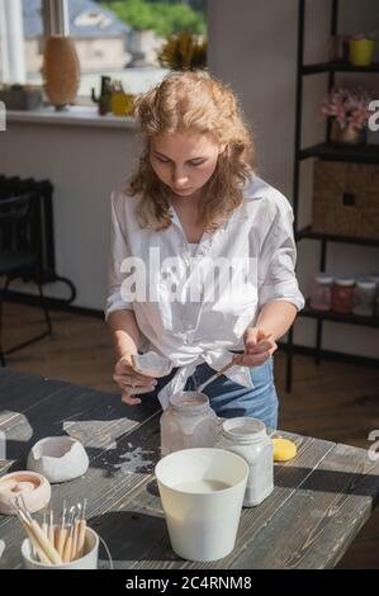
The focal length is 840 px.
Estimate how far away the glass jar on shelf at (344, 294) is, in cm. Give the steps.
Endpoints: (344, 279), (341, 313)
True span: about 14.1 cm
Span in pixels = sqrt((344 - 341)^2 + (313 - 279)^2) = 34 px
Distance from the camera = focal length * true span / span in pixels = 840 * 14.1 / 34 = 348.4 cm
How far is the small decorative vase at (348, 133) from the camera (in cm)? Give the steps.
Endpoints: (330, 129), (365, 140)
True span: about 14.5 cm
Span in pixels = sqrt((365 - 330)^2 + (140 - 129)^2) = 37 px
Distance from the camera = focal length * true span / span in pixels = 840 * 14.5 / 37 = 329.2 cm
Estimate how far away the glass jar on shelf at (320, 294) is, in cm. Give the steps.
Endpoints: (322, 274), (319, 310)
True span: about 15.2 cm
Span in pixels = sqrt((322 - 319)^2 + (310 - 274)^2) = 36 px
Distance from the camera = focal length * true span / span in pixels = 840 * 15.2 / 36 = 354.7 cm
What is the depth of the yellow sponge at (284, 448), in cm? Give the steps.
Endpoints: (281, 437), (281, 462)
True span: about 4.6 cm
Span in pixels = 462 - 437 = 25 px
Distance from the camera = focal length * true span / span in pixels = 840 * 4.6 / 25 = 154.6 cm
